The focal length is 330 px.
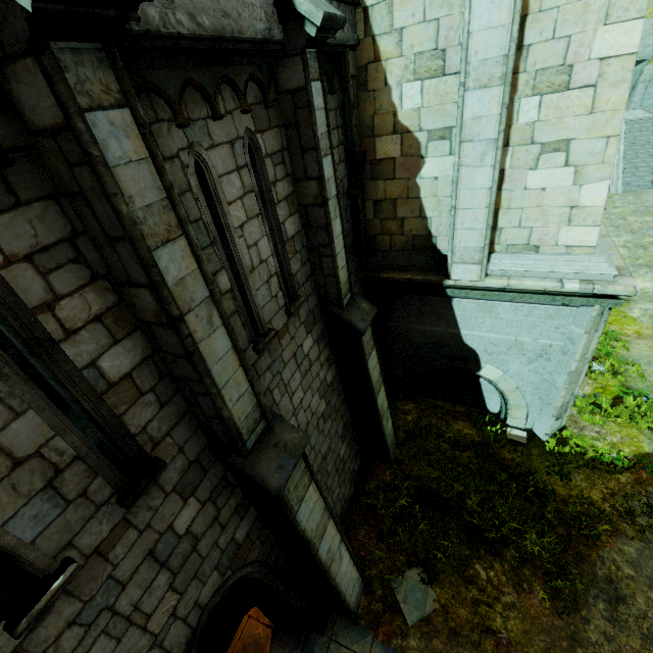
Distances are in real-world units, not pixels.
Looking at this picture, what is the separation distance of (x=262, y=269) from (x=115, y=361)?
7.48 feet

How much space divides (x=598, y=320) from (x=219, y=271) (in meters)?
7.49

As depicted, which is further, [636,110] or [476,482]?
[636,110]

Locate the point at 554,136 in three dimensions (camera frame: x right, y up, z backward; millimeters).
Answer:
(3940, 3287, -5641)

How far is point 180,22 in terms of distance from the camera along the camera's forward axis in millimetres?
2762

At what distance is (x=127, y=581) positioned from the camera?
126 inches

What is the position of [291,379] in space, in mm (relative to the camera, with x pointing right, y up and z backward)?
(-606, -905, -5625)

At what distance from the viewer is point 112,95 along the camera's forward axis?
2.16m

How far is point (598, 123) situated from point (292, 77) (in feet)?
16.4

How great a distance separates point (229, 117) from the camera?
372cm

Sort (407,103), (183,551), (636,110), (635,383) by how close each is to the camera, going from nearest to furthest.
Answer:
(183,551), (407,103), (635,383), (636,110)

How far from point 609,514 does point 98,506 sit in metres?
9.67

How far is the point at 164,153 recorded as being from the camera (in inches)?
120

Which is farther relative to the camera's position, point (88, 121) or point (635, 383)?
point (635, 383)

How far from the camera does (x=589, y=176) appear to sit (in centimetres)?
573

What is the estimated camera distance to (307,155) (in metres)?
4.75

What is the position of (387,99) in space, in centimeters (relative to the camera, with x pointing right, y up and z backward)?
(118, 442, -636)

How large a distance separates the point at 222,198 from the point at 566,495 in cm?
971

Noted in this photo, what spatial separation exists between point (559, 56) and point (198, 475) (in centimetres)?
805

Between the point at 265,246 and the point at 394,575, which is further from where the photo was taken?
the point at 394,575

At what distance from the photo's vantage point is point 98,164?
2.11 metres

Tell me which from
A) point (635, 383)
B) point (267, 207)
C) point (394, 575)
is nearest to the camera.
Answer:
point (267, 207)

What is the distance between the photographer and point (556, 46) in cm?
508
